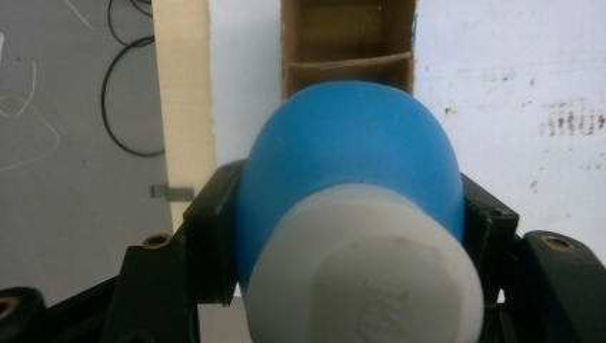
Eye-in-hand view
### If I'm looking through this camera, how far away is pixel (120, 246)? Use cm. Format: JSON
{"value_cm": 120.0}

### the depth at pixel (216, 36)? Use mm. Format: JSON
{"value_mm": 407}

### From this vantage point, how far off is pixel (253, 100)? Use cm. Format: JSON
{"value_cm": 41.3}

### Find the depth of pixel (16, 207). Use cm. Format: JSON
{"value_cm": 122.2}

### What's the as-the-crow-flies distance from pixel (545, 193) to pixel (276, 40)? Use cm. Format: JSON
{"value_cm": 39.3}

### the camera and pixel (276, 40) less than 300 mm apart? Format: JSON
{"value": false}

